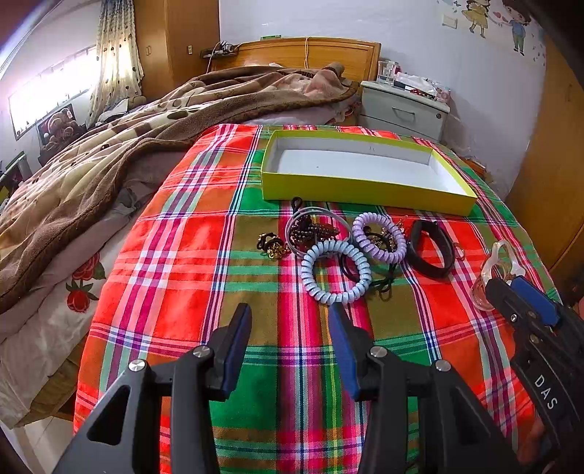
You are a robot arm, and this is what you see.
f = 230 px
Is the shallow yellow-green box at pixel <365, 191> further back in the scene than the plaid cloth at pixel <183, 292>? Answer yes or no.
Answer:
Yes
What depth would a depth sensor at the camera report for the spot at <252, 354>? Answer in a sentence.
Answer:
That's 13.3 cm.
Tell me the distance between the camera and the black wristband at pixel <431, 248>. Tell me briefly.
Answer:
Somewhere near 19.6 cm.
